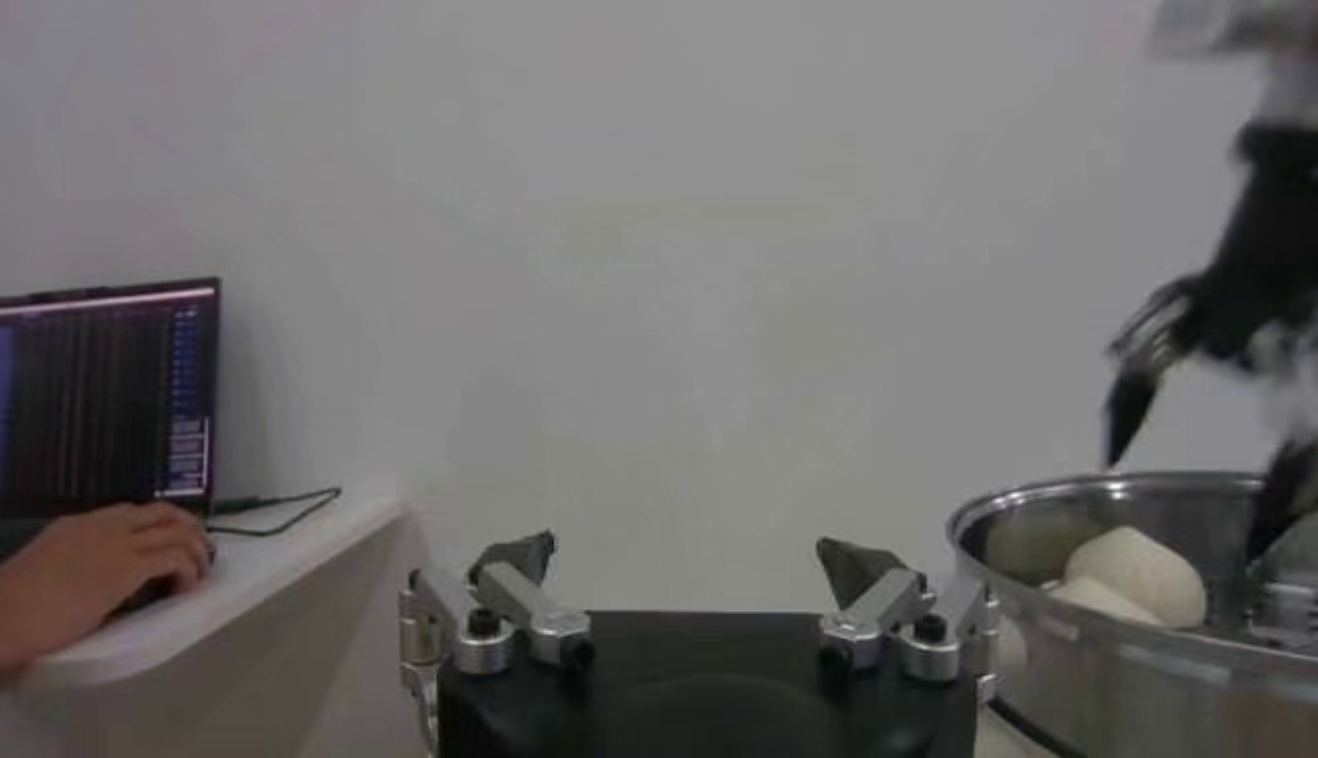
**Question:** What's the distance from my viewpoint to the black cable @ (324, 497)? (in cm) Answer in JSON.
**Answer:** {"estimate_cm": 72.5}

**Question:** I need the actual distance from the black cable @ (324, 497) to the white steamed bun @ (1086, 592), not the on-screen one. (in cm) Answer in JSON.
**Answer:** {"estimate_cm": 69.5}

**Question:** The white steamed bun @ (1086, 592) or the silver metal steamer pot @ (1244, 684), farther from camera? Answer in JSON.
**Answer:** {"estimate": "white steamed bun"}

